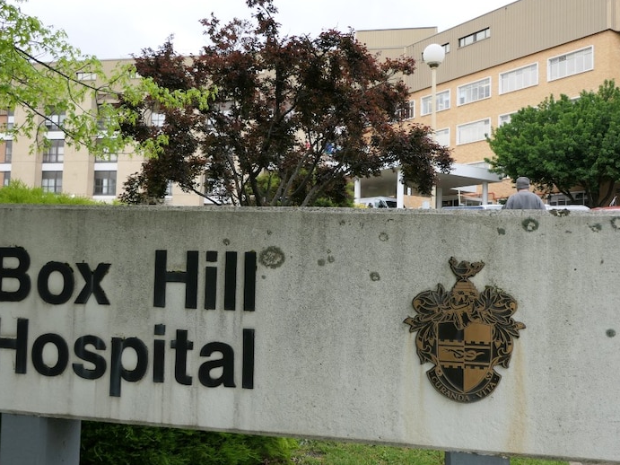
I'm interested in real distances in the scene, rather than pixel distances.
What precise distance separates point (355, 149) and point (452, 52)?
38116mm

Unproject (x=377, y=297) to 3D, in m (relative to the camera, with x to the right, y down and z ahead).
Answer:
(0.27, 0.27, 2.42)

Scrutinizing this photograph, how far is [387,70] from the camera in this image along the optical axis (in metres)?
8.67

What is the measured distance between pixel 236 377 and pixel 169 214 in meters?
0.76

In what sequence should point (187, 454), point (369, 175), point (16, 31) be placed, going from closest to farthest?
point (187, 454) → point (16, 31) → point (369, 175)

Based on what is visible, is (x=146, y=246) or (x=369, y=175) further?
(x=369, y=175)

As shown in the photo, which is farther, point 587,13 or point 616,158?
point 587,13

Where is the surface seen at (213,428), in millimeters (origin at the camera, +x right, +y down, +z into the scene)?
(-413, 842, 2519)

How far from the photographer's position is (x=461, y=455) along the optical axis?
7.95 ft

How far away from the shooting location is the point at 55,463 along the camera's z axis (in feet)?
8.75

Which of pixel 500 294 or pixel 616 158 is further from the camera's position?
pixel 616 158

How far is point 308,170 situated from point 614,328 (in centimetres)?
719

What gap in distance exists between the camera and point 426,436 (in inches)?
94.4

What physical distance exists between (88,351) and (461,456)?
64.6 inches

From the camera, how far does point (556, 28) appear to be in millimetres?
36170

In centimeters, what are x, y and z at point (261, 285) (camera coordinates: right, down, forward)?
(-21, 22, 249)

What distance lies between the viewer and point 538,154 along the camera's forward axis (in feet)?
100

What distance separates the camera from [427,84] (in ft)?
144

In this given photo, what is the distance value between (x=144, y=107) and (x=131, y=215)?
673 cm

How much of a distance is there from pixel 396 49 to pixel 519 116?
1917cm

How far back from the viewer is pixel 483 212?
235cm

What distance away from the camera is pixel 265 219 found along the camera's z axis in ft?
8.19

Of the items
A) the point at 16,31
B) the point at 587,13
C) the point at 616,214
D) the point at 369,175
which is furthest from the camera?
the point at 587,13
